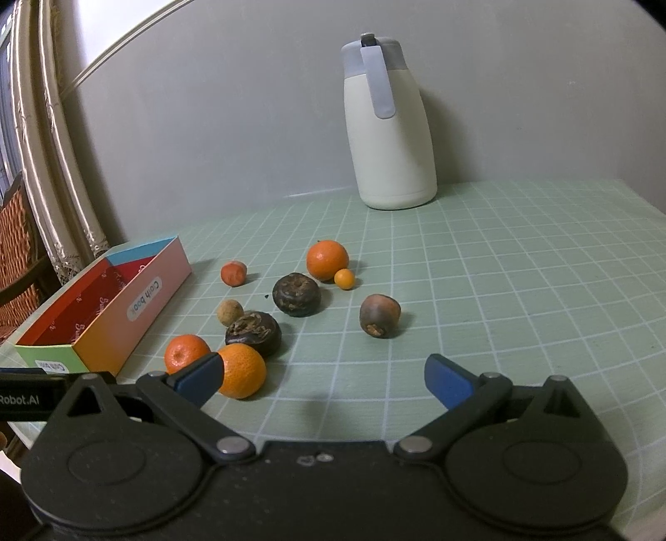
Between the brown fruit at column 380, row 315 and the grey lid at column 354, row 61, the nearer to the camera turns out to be the brown fruit.
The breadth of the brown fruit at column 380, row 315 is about 30 millimeters.
